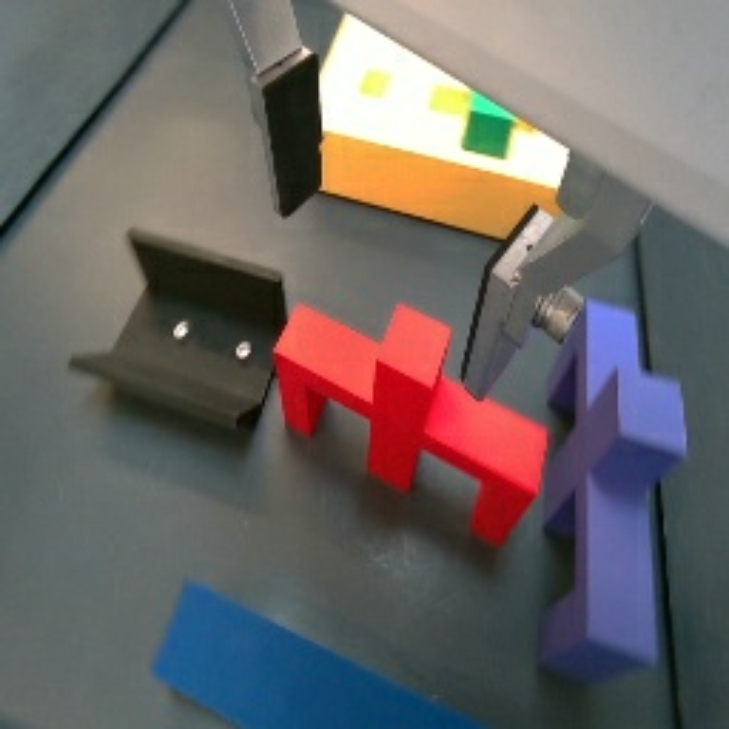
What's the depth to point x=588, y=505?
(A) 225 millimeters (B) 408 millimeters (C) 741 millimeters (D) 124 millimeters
A
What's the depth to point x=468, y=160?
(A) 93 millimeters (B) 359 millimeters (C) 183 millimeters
B
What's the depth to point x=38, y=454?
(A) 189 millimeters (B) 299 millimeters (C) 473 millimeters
B
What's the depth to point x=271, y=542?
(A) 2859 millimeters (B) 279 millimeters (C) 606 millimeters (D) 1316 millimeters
B
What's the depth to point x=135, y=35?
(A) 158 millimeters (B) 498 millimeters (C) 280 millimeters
B
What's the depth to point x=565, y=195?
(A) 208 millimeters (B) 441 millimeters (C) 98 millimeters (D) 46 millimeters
C
